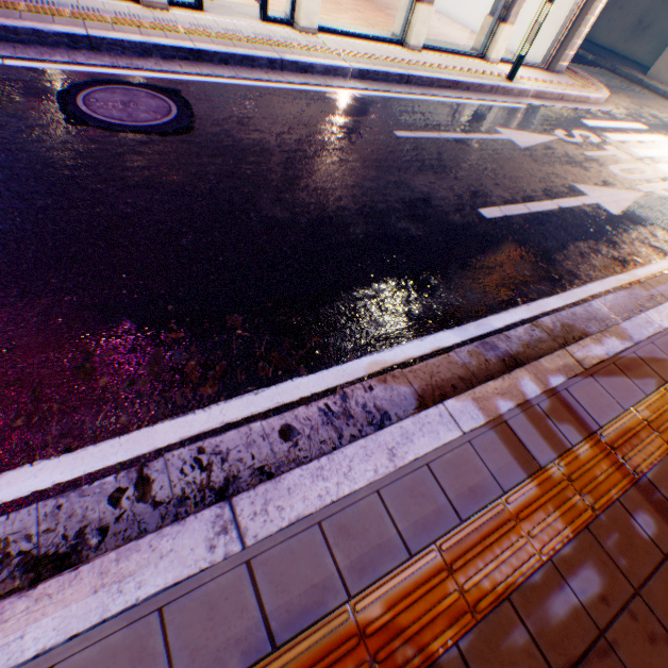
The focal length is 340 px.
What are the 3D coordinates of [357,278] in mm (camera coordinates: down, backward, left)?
(-508, -3093, -218)

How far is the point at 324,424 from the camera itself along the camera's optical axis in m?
2.15

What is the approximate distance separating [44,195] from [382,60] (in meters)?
7.18

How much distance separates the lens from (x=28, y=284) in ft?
7.56

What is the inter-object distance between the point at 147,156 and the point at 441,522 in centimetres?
413

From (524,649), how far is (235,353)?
2143mm

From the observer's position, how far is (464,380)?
8.59 feet

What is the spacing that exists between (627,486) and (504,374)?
95 centimetres

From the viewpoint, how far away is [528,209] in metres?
4.79

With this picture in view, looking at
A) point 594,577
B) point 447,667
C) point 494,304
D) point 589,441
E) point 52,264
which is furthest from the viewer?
point 494,304

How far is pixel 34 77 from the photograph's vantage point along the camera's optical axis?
3.98 m

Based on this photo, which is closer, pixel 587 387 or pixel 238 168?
pixel 587 387

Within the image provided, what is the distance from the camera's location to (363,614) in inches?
57.4

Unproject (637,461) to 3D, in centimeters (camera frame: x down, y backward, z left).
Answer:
(85, -227, -203)

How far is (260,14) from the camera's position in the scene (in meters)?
7.22

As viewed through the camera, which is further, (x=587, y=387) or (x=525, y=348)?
(x=525, y=348)

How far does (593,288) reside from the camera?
12.7 ft

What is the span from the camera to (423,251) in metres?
3.58

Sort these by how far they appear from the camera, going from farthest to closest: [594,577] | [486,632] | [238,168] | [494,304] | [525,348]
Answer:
[238,168]
[494,304]
[525,348]
[594,577]
[486,632]

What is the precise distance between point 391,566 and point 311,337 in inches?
59.2

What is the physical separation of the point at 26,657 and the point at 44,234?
2.61 m

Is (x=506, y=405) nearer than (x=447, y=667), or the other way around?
(x=447, y=667)

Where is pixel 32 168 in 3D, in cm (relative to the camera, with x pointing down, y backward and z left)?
(-146, -301, 267)
